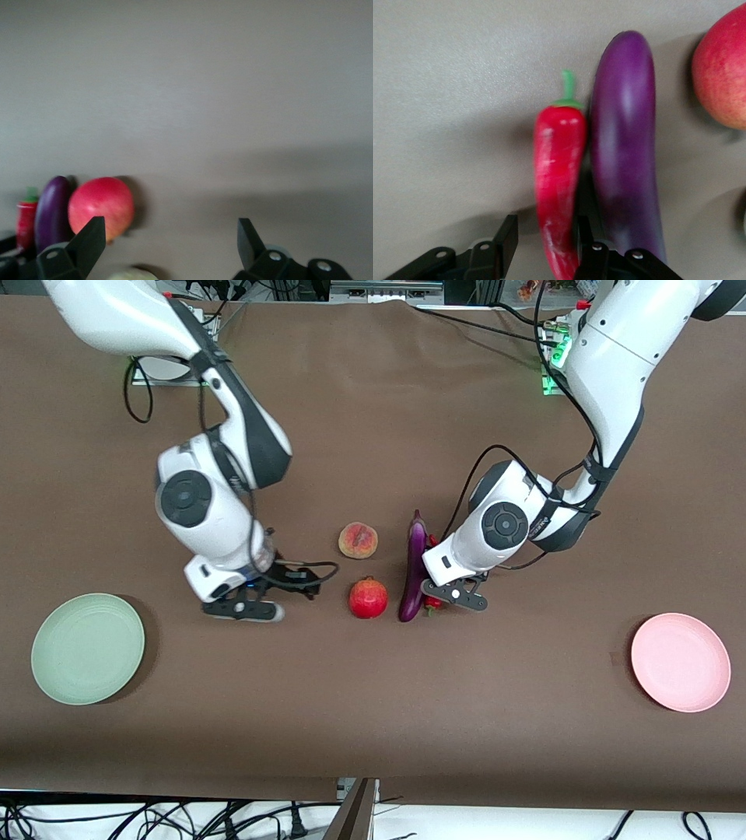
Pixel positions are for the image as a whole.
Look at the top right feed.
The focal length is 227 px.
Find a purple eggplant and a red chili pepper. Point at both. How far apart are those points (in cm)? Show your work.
Purple eggplant: at (626, 146), depth ≈ 12.5 cm
Red chili pepper: at (558, 186), depth ≈ 12.9 cm
Offset in the image plane ≈ 4.4 cm
Depth offset = 12.9 - 12.5 = 0.4 cm
Distance = √(offset in the image plane² + depth offset²) = √(4.4² + 0.4²) = 4.4 cm
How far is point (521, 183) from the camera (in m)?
0.156
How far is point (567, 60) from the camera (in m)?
0.148
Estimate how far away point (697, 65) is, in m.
0.137
